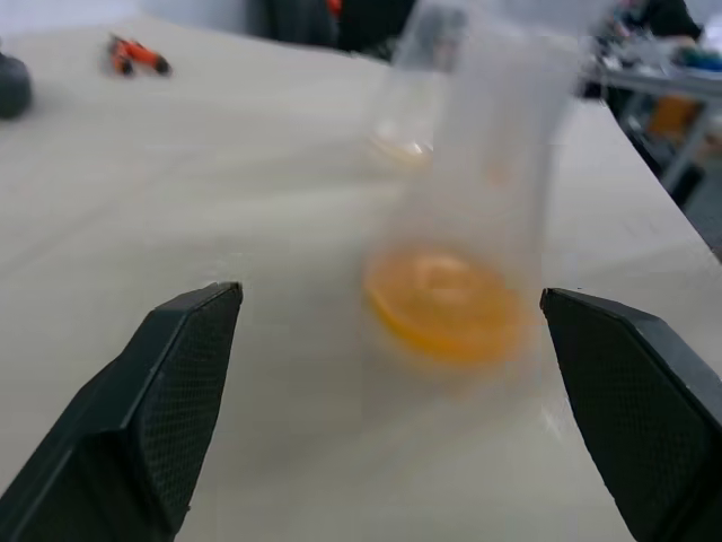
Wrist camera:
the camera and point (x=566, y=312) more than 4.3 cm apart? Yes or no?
yes
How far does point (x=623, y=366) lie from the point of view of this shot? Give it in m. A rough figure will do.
about 0.07 m
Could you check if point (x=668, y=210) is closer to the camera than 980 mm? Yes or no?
yes
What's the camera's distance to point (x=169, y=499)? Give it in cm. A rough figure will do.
about 6 cm
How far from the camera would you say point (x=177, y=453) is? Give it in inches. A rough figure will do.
about 3 in
